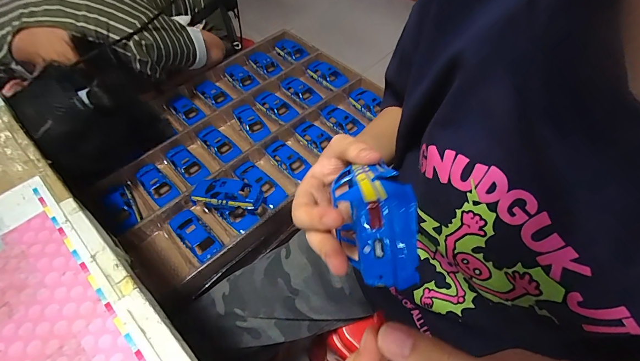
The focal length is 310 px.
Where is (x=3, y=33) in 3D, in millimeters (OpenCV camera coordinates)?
(-545, -252, 555)

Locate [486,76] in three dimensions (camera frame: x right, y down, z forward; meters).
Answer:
(0.114, -0.071, 0.212)

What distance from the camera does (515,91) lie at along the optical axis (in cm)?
19.9

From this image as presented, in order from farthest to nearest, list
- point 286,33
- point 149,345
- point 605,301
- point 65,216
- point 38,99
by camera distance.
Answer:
point 286,33, point 38,99, point 65,216, point 149,345, point 605,301

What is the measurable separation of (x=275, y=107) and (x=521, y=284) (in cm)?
63.0

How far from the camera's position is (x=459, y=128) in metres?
0.245

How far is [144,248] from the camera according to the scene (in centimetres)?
58.7

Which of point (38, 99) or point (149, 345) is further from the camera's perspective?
point (38, 99)

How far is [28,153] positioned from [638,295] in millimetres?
623

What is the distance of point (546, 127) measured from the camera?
18.9cm

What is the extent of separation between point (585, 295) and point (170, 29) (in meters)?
0.764

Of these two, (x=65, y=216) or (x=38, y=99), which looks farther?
(x=38, y=99)

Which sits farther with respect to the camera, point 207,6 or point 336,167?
point 207,6

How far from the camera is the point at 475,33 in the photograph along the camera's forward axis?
0.691 feet

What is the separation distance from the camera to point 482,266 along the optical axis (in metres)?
0.263

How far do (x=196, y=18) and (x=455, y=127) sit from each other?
0.795 metres

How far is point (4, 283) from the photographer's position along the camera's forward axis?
1.046 feet

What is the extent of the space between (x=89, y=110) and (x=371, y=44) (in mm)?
1964

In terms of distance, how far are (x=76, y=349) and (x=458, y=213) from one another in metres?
0.357

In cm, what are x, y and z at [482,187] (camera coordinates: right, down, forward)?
(12.8, 0.5, 24.2)

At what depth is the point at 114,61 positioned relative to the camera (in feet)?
1.941

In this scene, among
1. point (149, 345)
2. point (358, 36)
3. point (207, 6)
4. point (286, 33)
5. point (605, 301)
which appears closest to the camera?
point (605, 301)

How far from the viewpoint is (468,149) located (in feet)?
0.804
